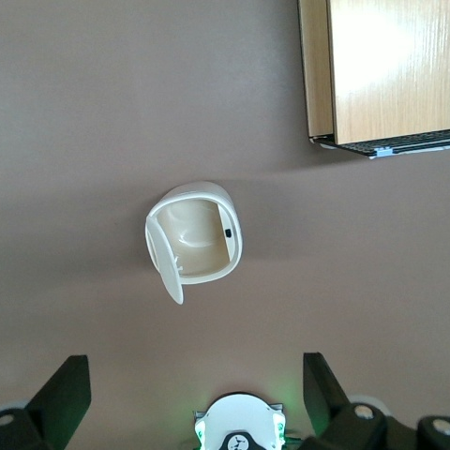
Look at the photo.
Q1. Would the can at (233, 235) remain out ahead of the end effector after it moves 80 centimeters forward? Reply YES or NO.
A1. NO

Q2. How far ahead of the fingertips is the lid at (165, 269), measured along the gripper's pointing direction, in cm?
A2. 35.6 centimeters

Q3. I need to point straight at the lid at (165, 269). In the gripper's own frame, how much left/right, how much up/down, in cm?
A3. left: 7.4 centimeters / down: 5.5 centimeters

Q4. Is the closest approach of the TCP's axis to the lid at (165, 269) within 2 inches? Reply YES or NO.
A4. NO

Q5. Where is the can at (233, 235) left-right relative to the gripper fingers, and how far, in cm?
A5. right: 2.3 centimeters

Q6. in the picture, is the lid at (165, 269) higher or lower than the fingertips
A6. higher

